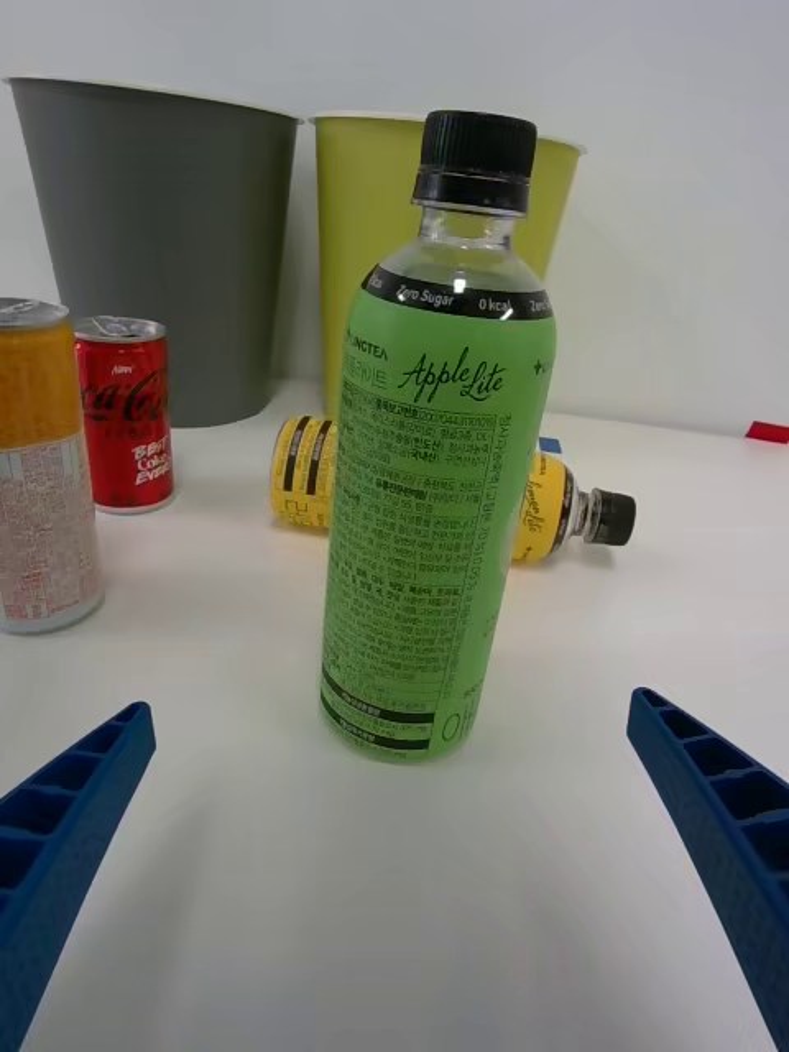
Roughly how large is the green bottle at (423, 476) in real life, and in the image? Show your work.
Physical size: about 20.2 cm
Edge pixels: (368, 753), (496, 115)
Size in the image = sqrt((496 - 368)^2 + (753 - 115)^2) = 651 px
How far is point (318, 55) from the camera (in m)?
0.529
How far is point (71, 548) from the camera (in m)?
0.270
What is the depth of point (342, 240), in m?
0.461
